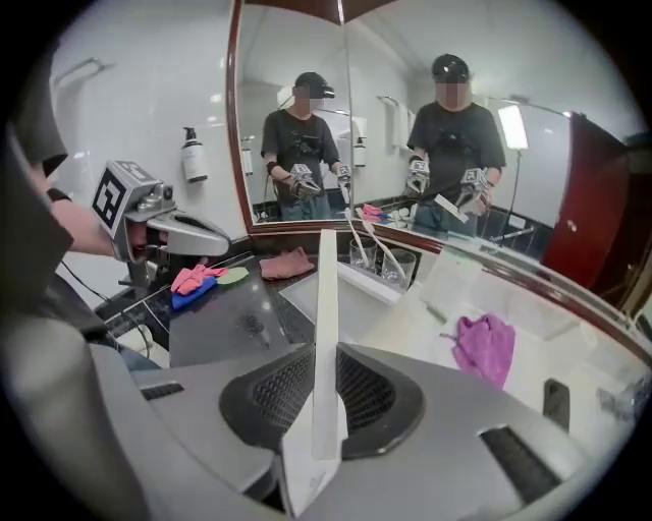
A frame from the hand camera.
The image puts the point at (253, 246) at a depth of 57.9 centimeters.
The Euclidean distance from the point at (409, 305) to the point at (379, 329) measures 10.3 centimeters.
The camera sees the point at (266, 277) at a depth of 43.9 centimeters.
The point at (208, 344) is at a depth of 26.1 centimeters.
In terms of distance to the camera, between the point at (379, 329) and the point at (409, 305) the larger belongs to the point at (409, 305).
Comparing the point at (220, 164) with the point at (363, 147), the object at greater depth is the point at (363, 147).
